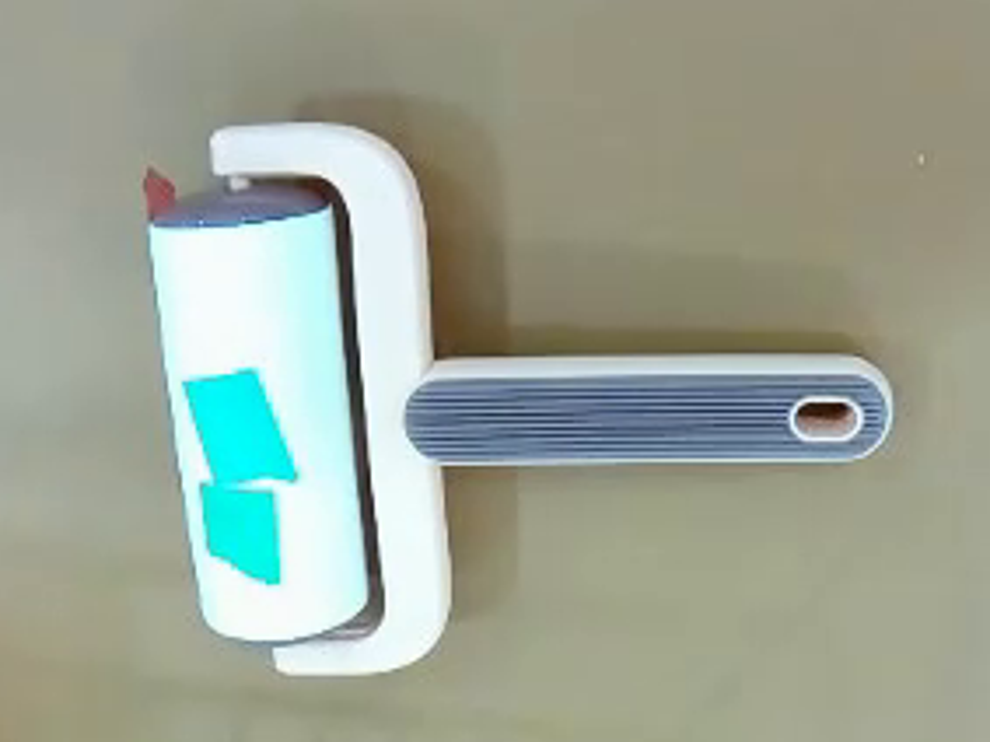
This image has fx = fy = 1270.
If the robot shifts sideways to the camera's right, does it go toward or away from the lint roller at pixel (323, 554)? away from
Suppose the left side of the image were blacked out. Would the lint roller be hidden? yes
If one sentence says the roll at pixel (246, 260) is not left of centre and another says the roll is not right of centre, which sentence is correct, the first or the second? the second
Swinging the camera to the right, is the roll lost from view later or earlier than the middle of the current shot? earlier
